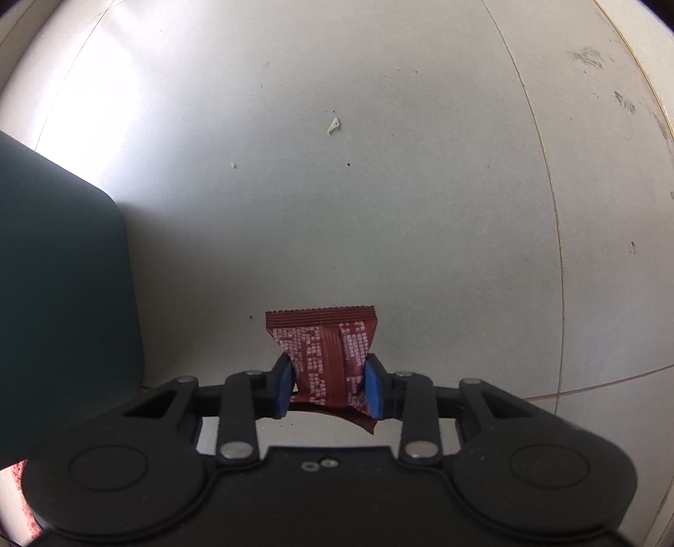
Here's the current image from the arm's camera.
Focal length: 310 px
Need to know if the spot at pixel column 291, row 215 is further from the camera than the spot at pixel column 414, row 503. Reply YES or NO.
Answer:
YES
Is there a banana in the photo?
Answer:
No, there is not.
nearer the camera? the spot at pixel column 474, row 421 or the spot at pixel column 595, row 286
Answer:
The spot at pixel column 474, row 421
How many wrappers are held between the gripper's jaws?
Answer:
One wrapper.
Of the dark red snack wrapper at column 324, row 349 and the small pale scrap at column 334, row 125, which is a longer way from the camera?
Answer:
The small pale scrap
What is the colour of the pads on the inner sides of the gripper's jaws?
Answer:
The pads on the inner sides of the jaws are blue.
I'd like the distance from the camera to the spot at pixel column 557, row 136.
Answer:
18.5cm
